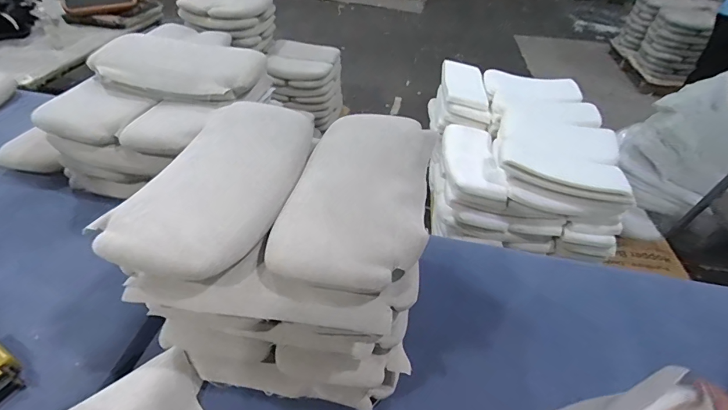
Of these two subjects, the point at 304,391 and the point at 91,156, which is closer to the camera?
the point at 304,391

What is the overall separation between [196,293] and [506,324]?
2.117 ft

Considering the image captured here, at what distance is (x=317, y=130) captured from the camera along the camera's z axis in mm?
2441

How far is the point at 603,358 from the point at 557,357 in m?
0.107

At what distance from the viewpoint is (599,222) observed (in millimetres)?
1431

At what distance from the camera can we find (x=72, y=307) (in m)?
0.772

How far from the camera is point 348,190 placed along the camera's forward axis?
628mm

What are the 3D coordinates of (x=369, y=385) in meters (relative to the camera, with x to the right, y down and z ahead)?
(0.009, 0.292, 0.636)

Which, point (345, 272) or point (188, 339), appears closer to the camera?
point (345, 272)

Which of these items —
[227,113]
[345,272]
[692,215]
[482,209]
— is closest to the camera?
[345,272]

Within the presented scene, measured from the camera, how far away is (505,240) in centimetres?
155.6

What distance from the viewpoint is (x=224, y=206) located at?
0.622m

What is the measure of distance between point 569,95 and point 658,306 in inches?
50.07

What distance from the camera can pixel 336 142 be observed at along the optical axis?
2.517ft

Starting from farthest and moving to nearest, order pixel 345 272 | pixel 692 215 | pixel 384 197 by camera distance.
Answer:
pixel 692 215 > pixel 384 197 > pixel 345 272

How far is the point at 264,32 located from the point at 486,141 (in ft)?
5.496

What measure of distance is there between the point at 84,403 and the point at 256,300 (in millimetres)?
348

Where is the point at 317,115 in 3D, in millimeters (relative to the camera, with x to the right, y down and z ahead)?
(-292, -562, 2471)

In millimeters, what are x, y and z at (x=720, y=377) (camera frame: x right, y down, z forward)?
(739, 358, 821)

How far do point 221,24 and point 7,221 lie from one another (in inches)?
72.49

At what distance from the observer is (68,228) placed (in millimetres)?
921

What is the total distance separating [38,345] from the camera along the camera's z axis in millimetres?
718

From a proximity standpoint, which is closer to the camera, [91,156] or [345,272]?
[345,272]
